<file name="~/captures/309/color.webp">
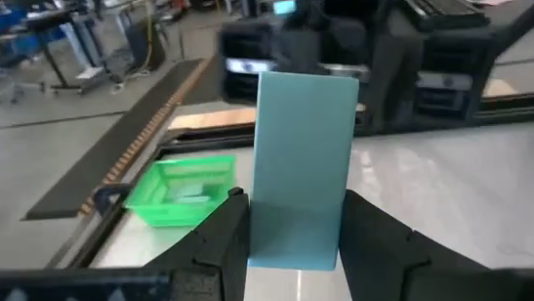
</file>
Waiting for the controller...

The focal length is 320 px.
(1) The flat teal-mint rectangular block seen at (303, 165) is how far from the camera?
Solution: 0.3 feet
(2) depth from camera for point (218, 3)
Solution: 19.1 feet
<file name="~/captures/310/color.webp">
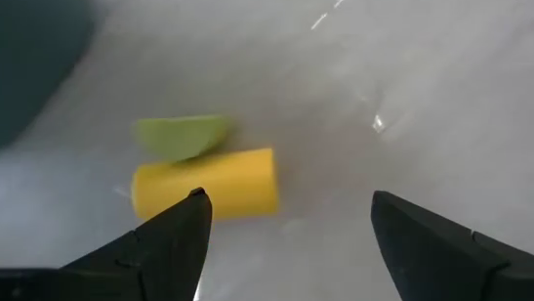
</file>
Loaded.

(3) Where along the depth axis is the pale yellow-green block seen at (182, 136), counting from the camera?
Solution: 0.5 feet
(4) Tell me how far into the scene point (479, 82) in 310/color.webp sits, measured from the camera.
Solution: 0.5 feet
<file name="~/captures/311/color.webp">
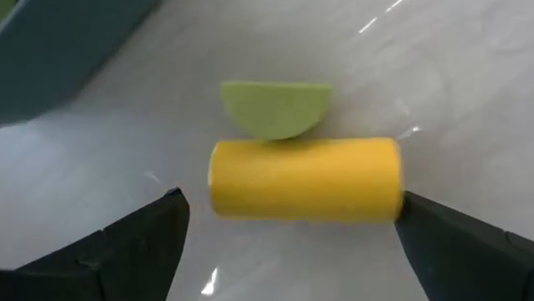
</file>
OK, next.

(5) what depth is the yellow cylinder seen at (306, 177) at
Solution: 0.3 feet
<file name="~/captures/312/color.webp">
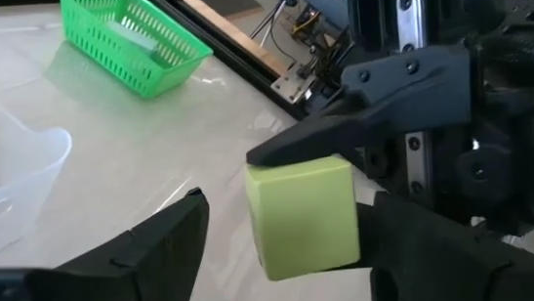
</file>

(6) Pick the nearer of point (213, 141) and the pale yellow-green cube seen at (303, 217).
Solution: the pale yellow-green cube seen at (303, 217)
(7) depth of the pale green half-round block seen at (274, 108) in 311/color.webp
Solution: 0.4 feet
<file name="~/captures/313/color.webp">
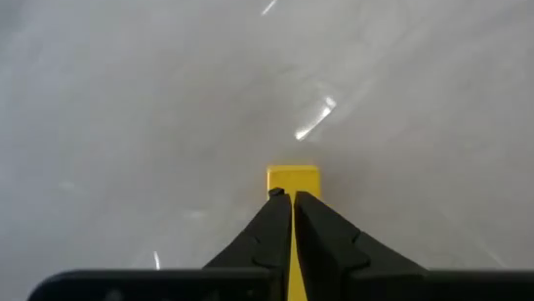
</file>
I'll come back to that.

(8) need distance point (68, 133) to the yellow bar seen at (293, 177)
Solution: 0.4 feet
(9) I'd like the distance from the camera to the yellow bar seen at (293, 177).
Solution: 0.5 feet
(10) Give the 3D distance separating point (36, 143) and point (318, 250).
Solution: 0.5 feet
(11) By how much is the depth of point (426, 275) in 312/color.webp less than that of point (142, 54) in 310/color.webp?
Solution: 0.3 feet
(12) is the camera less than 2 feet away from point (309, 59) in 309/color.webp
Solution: yes
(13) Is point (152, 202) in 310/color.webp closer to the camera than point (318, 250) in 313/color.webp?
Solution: no
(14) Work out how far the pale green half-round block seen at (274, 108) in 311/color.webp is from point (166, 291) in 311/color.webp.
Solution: 0.2 feet
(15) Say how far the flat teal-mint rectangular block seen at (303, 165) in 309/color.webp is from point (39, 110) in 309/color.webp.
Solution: 15.8 feet
